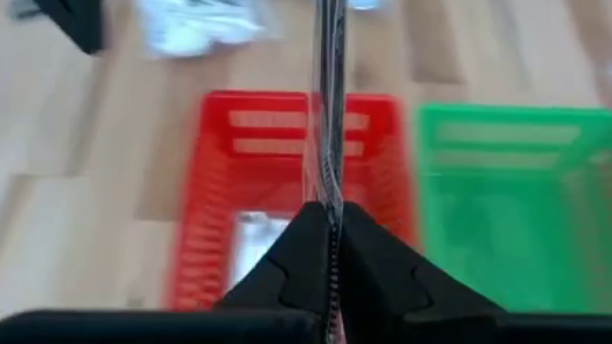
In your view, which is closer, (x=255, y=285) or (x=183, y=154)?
(x=255, y=285)

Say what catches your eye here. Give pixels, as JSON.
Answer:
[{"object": "thin flat wrapped strip", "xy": [328, 59]}]

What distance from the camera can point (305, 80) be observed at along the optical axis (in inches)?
12.63

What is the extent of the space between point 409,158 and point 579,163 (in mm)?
113

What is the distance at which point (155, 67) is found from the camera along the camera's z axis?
1.057 feet

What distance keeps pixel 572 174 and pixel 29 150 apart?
0.35m

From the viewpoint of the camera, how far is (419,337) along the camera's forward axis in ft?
0.18

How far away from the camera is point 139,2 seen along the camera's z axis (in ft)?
1.15

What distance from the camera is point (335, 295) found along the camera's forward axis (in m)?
0.09

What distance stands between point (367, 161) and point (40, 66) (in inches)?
9.93

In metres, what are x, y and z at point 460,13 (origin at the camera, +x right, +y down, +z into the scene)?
(0.123, -0.127, 0.352)

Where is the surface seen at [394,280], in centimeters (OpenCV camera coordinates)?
(1.3, 1.6, 6.8)

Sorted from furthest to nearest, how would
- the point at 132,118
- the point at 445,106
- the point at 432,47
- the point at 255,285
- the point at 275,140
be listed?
the point at 432,47, the point at 132,118, the point at 275,140, the point at 445,106, the point at 255,285

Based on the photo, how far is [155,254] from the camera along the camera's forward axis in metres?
0.26

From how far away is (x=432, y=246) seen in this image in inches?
8.38

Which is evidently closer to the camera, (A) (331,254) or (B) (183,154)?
(A) (331,254)

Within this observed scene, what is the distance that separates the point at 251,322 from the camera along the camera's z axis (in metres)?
0.04

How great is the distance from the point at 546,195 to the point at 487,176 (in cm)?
3.7
